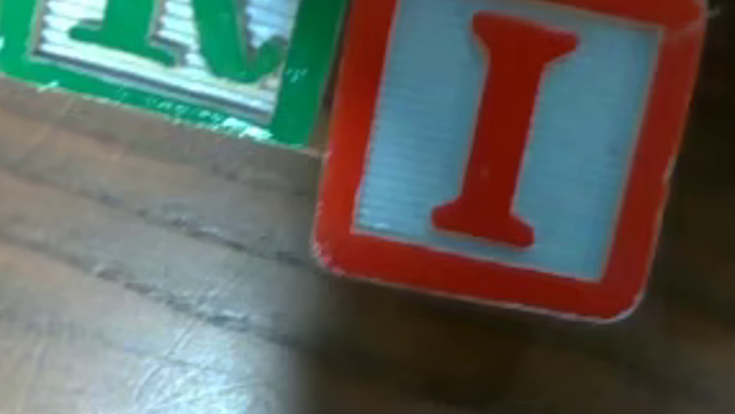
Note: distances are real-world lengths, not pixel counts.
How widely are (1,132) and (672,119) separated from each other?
0.08m

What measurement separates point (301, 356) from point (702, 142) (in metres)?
0.06

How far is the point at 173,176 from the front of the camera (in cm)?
10.7

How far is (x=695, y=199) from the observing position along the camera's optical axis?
0.10 m

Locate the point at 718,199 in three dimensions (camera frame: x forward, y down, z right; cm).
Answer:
(10.1, -0.1, 4.3)

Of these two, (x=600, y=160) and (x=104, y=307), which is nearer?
(x=600, y=160)

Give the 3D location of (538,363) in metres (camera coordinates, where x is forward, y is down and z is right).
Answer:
(0.105, 0.020, 0.022)

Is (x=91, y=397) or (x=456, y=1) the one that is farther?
(x=91, y=397)

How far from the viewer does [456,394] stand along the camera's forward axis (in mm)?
107

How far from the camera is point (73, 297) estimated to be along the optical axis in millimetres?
110

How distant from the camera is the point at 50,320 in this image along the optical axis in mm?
111

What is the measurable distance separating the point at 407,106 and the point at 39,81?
33 mm

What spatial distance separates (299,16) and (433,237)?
0.073 feet

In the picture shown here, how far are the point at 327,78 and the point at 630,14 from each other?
2.6cm

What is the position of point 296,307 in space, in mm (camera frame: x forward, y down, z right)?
(107, 13, -9)

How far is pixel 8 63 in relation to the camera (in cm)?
7.7

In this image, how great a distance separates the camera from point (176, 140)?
10.6 centimetres

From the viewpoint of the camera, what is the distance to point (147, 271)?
4.28 inches

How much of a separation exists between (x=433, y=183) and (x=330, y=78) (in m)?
0.01

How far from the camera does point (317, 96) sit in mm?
74
